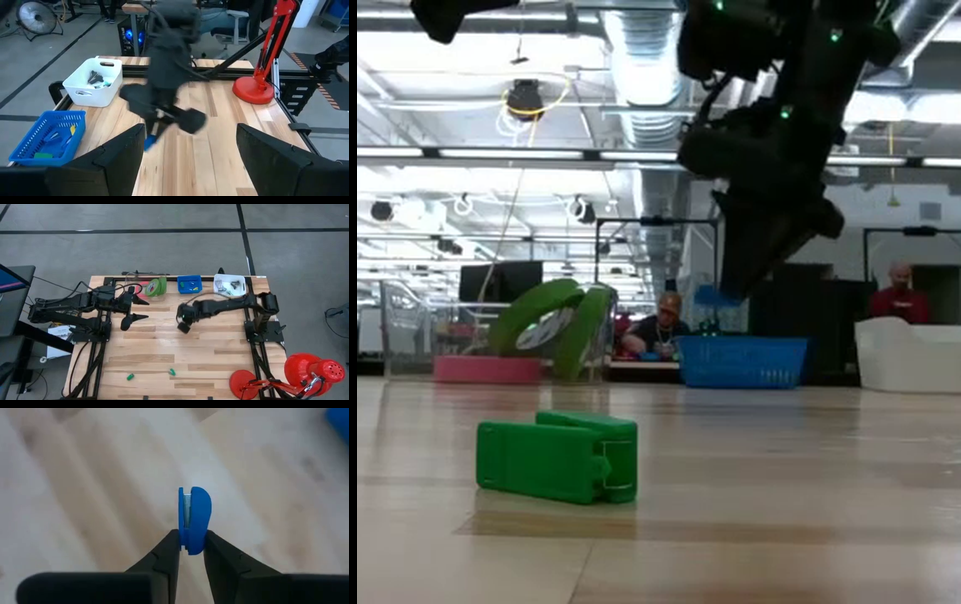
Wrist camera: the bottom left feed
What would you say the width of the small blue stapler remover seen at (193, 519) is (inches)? Something like 0.7 inches.
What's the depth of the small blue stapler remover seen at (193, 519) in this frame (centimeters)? 10.0 centimeters.
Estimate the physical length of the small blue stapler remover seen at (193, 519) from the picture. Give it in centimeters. close to 3.9 centimeters
